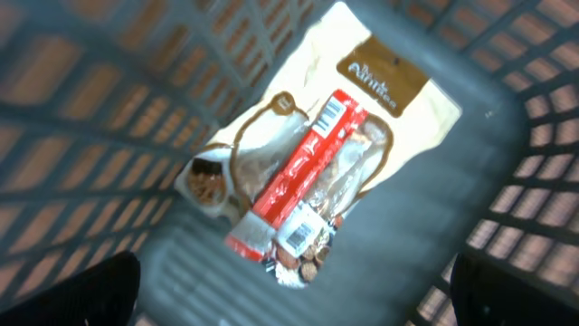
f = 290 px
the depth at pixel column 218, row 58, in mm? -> Around 187 mm.
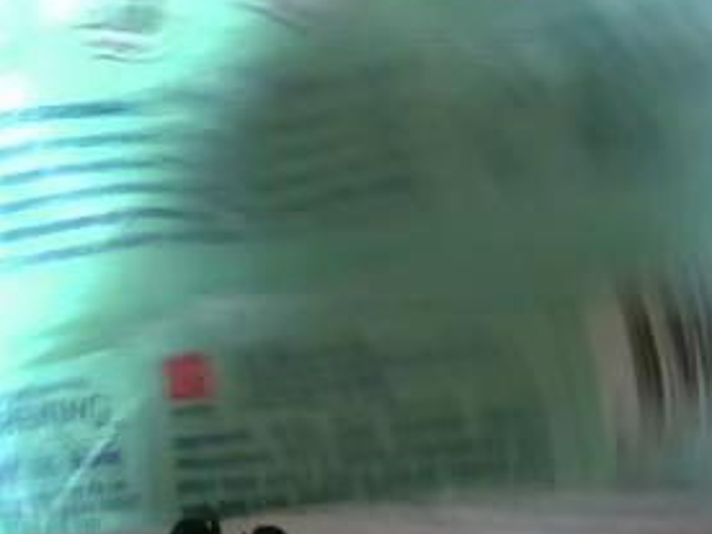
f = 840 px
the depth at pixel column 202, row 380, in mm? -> Around 107 mm.
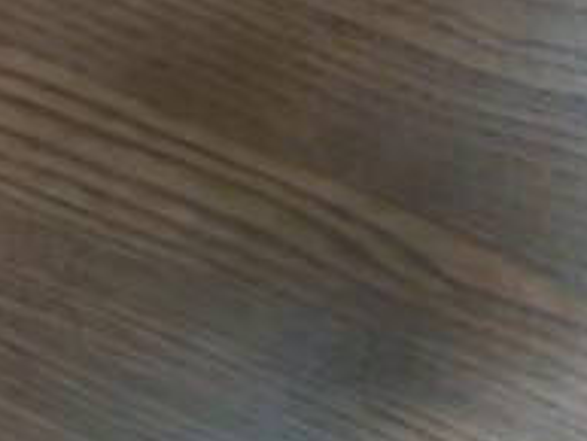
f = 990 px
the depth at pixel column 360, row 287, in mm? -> Around 270 mm.
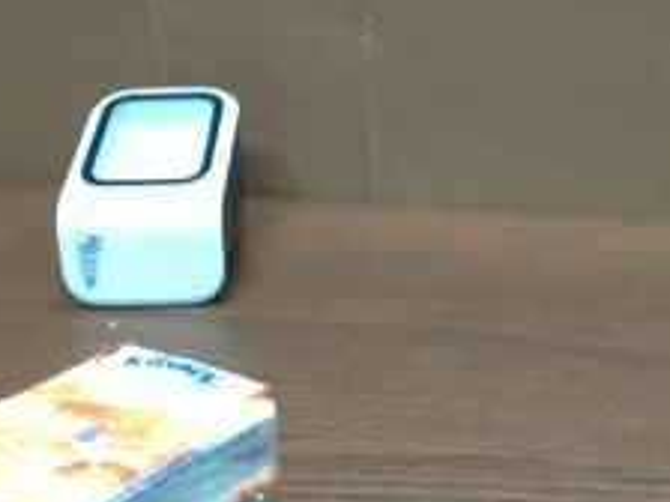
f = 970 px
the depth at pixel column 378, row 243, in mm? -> Around 599 mm.
